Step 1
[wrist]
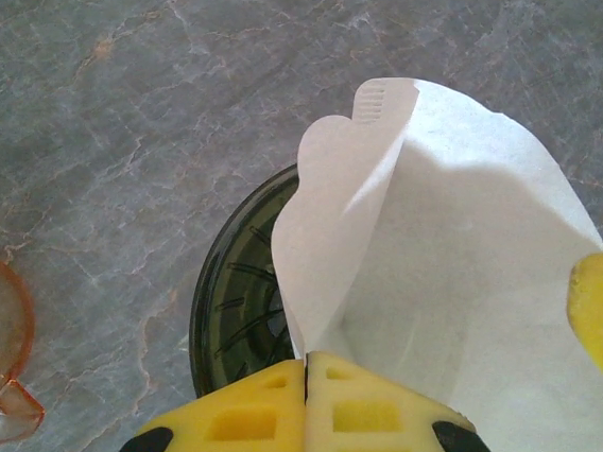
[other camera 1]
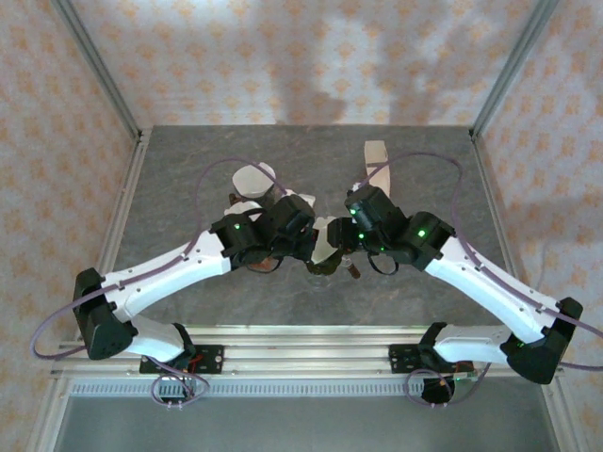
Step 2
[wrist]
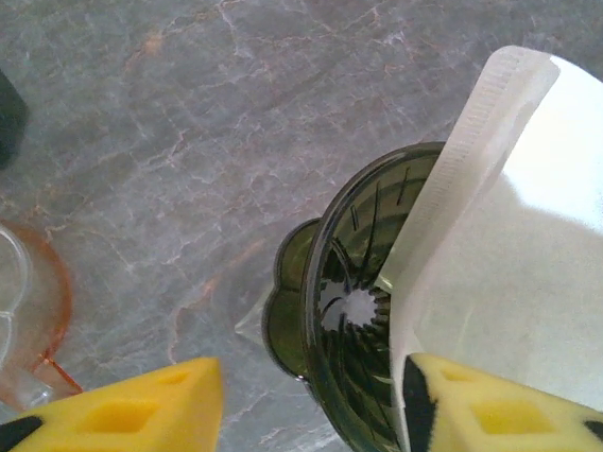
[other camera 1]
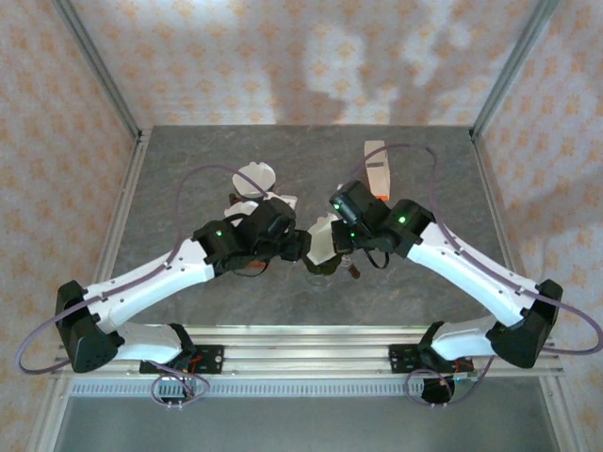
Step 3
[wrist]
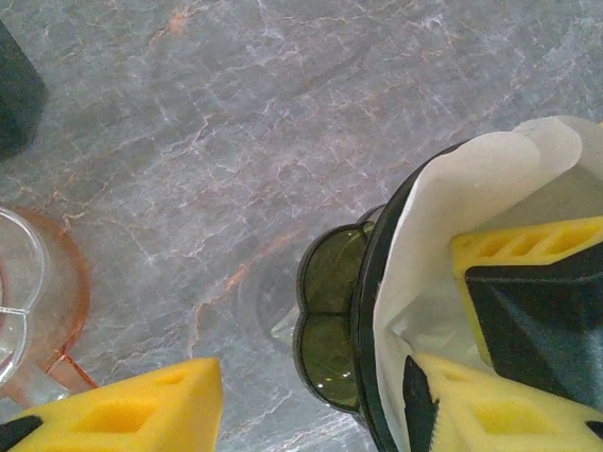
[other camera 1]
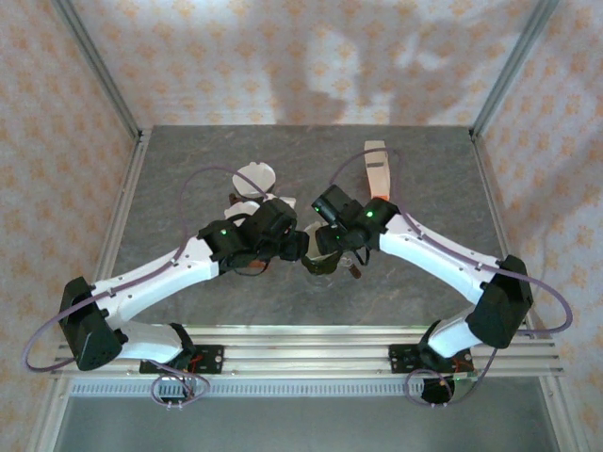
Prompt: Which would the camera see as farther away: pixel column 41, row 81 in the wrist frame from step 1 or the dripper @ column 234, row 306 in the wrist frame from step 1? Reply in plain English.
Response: Probably pixel column 41, row 81 in the wrist frame from step 1.

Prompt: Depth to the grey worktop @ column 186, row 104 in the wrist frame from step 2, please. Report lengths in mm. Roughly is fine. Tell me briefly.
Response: Around 304 mm.

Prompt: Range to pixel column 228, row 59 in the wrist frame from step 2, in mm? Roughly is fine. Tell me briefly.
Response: Looks like 321 mm.

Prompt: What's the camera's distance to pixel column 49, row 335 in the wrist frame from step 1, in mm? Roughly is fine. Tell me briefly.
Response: Maybe 260 mm.

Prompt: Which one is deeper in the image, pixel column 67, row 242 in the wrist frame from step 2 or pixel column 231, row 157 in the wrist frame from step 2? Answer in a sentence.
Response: My answer is pixel column 231, row 157 in the wrist frame from step 2.

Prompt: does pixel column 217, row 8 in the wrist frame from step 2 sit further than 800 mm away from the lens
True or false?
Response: False

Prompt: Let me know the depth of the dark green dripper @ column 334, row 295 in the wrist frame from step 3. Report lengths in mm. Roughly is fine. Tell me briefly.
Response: 163 mm from the camera.

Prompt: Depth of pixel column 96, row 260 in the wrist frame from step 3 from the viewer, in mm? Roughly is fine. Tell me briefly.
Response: Maybe 250 mm.

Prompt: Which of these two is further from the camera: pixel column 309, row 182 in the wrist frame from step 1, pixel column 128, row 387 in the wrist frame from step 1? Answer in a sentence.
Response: I'd go with pixel column 128, row 387 in the wrist frame from step 1.

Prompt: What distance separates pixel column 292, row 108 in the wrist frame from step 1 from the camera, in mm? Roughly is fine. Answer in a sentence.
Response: The camera is 327 mm from pixel column 292, row 108 in the wrist frame from step 1.

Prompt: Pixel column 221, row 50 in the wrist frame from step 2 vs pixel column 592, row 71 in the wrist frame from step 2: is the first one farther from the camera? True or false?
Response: False

